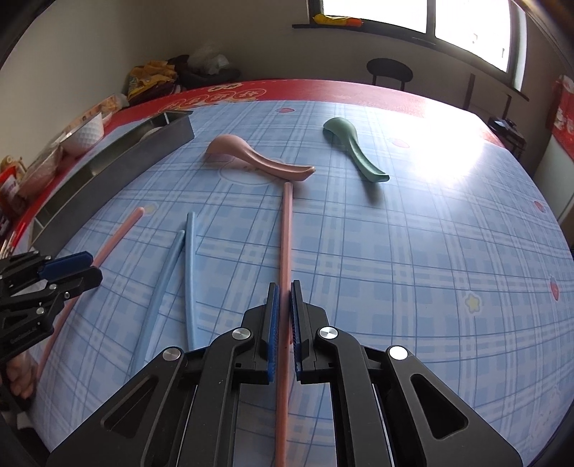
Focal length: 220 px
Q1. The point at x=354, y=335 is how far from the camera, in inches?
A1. 4.3 inches.

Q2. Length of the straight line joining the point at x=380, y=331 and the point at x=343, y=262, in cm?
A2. 5.0 centimeters.

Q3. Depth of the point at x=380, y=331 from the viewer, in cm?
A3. 11.0 centimeters.

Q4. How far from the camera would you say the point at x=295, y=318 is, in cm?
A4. 9.1 centimeters.

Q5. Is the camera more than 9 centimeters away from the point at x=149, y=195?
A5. Yes.

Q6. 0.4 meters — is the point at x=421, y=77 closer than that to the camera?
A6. No.

